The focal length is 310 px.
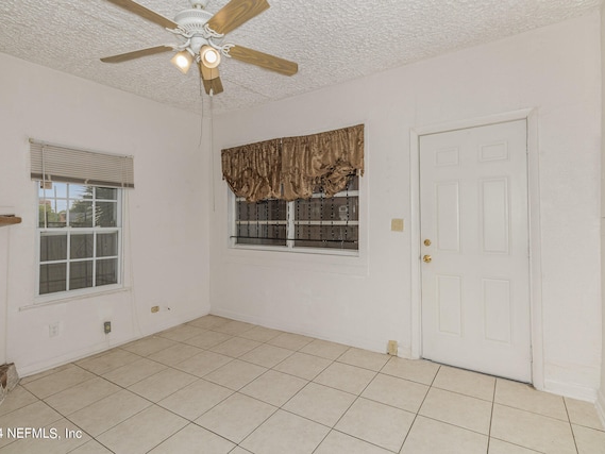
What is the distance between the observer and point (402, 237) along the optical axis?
309cm

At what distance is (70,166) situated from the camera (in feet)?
10.3

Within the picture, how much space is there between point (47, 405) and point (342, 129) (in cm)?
351

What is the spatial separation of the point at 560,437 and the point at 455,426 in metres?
0.61

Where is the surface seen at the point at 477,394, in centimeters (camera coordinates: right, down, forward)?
(136, 130, 242)

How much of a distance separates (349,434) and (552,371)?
1.71 metres

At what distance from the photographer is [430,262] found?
301 centimetres

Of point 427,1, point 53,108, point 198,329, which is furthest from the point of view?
point 198,329

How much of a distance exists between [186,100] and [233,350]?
3.03 m

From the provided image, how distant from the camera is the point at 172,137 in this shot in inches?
161

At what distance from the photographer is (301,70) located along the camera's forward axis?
3.14 meters

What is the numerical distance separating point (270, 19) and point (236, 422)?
9.50 ft

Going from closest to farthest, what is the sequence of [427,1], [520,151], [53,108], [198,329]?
1. [427,1]
2. [520,151]
3. [53,108]
4. [198,329]

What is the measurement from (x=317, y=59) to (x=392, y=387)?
2960 mm

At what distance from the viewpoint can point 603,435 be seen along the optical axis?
1.95 meters

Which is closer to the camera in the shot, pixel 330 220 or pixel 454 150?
pixel 454 150

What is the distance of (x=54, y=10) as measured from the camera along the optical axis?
2215 mm

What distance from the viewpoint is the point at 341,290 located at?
3.46 metres

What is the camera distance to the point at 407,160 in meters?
3.05

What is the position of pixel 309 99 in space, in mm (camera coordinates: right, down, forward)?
(89, -1492, 3660)

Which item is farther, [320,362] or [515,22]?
[320,362]

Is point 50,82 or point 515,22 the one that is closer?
point 515,22

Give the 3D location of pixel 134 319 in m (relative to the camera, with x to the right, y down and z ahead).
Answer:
(-1.97, 1.09, 3.69)
